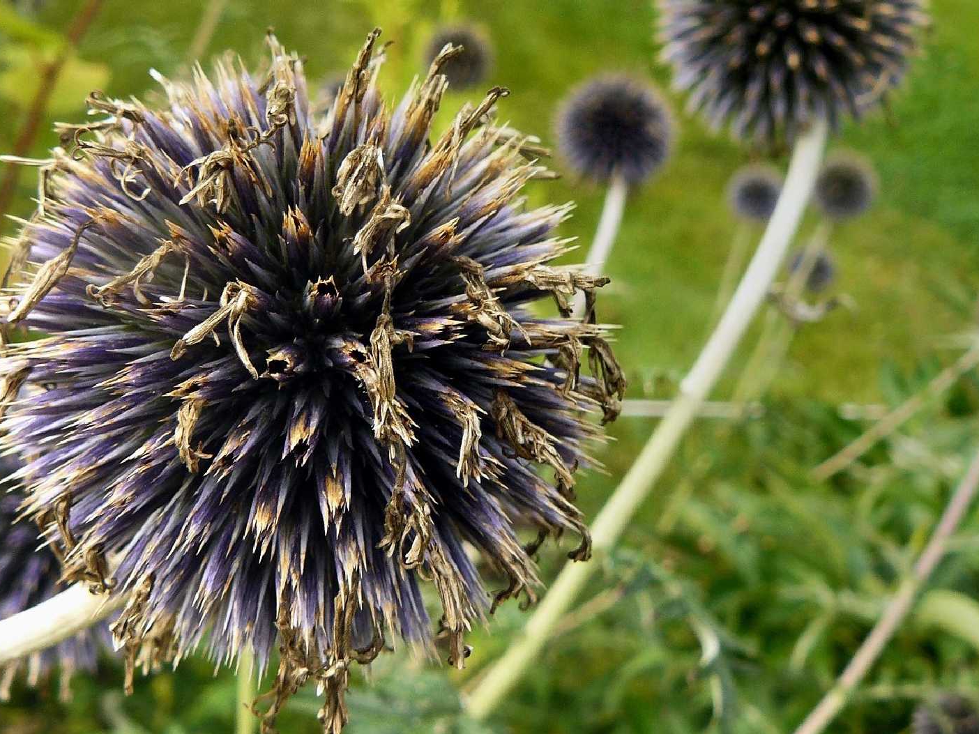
[request] Could you tell me the width of the blue-purple flower ball at (298, 367)? In centimetres, please. Answer in JSON.
[reply] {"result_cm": 4.4}
[request] Where along the depth axis is the blue-purple flower ball at (298, 367), counting from the camera? In centimetres, please. Answer in JSON.
[reply] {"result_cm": 6.6}
